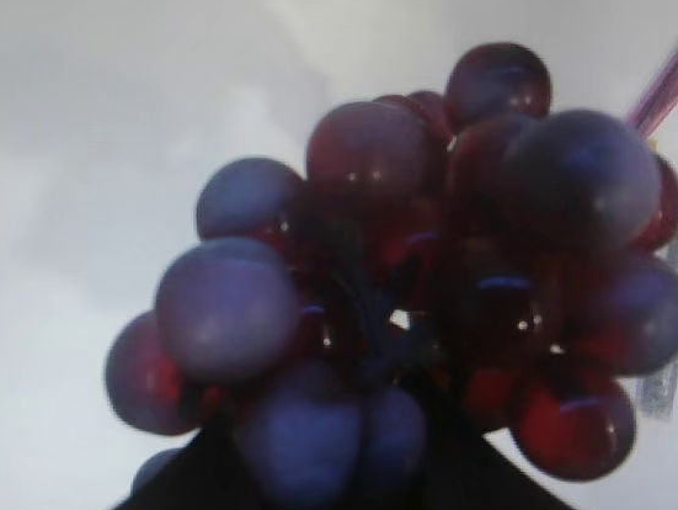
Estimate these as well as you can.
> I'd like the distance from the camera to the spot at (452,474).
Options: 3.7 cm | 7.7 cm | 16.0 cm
7.7 cm
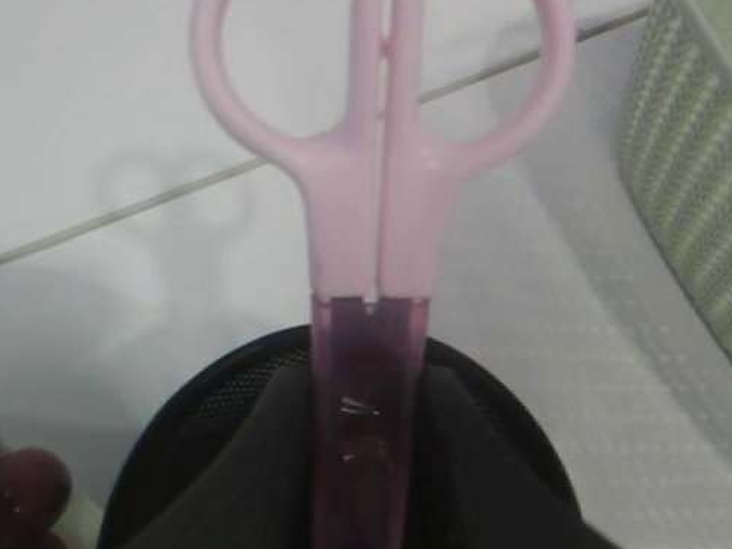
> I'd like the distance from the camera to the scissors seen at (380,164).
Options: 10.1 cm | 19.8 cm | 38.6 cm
10.1 cm
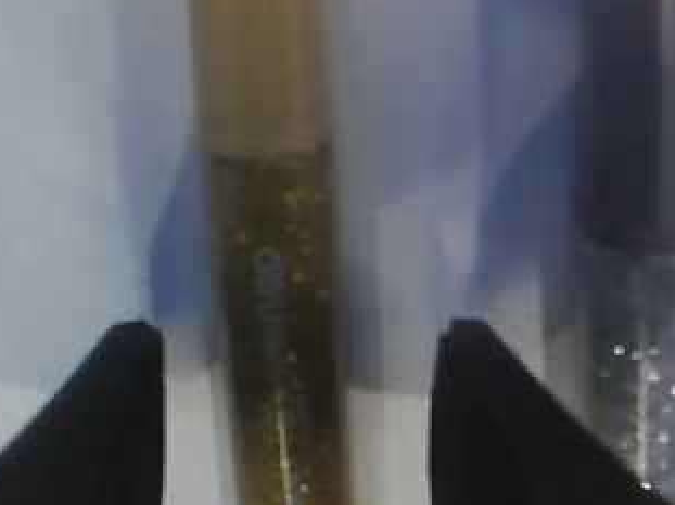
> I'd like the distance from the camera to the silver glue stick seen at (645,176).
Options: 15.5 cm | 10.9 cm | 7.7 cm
10.9 cm
